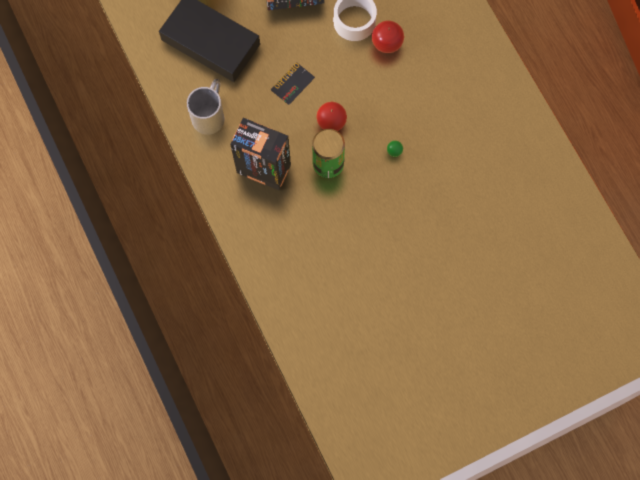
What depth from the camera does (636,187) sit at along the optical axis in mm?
3149

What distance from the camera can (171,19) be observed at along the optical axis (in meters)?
2.470

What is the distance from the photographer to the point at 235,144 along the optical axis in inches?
88.82

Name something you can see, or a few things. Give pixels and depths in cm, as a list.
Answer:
- can [328,153]: 230.4 cm

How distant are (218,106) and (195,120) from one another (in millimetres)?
82

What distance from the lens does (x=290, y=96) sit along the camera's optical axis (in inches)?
97.20

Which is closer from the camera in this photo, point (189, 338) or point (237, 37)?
point (237, 37)

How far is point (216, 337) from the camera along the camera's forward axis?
3.042 m

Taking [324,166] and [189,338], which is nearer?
[324,166]

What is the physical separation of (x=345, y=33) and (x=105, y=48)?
103.7 cm

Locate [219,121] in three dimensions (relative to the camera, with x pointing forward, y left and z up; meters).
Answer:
(2.413, 0.210, 0.248)

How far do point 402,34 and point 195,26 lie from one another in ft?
1.452

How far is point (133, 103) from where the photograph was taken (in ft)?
10.580

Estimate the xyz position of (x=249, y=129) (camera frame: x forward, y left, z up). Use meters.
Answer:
(2.264, 0.139, 0.217)

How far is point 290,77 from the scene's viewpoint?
2481mm

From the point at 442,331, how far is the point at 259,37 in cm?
73.8

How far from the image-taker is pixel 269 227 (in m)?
2.390

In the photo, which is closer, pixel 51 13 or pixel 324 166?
pixel 324 166
